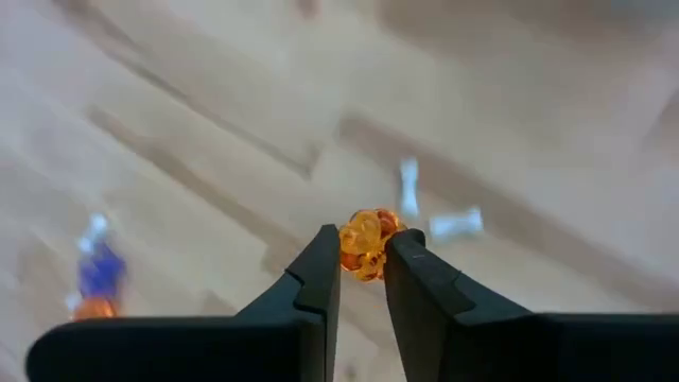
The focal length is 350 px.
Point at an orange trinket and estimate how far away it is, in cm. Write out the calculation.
Location: (364, 244)
Edge pixels: (353, 272), (381, 209)
Size in the image = √((381 - 353)² + (272 - 209)²) = 69 px
Real size ≈ 2.1 cm
Distance from the camera = focal length × real size / size in the image = 350 × 2.1 / 69 = 10.7 cm
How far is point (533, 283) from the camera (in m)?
0.161
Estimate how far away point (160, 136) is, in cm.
21.1
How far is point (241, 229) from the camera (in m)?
0.197
